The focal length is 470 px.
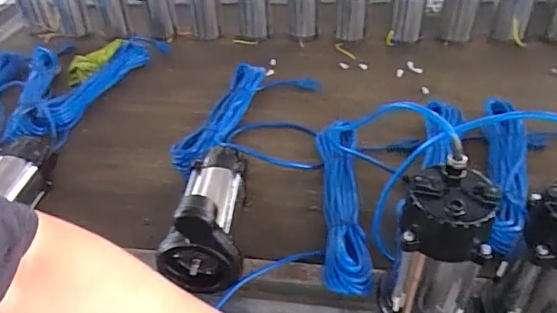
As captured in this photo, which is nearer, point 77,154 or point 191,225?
point 191,225

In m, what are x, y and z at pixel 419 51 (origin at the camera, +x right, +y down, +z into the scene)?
(0.376, -0.282, 1.266)

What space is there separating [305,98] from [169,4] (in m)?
0.565

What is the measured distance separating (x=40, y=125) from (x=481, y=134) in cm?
90.4

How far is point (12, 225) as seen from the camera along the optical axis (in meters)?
0.321

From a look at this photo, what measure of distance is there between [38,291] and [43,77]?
3.382 ft

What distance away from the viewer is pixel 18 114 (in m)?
1.024

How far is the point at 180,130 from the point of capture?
1.003 meters

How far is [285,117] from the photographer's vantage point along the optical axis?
1034 millimetres

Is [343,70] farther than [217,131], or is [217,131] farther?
[343,70]

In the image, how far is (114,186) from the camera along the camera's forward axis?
894 millimetres

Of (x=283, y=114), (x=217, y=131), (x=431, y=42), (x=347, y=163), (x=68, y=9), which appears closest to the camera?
(x=347, y=163)

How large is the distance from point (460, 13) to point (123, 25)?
3.157 ft

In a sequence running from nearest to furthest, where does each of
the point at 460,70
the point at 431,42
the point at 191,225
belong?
the point at 191,225 → the point at 460,70 → the point at 431,42

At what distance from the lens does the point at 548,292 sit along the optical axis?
0.568 metres

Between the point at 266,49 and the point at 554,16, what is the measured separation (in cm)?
72.5

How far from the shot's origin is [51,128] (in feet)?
3.206

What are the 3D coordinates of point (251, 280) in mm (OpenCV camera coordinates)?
(-41, 186, 703)

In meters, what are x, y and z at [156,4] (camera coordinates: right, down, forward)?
(-0.367, -0.452, 1.369)

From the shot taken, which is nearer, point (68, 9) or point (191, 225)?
point (191, 225)

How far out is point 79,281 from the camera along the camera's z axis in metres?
0.364

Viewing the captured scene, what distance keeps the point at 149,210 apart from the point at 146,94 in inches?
16.72

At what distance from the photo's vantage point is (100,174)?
918mm
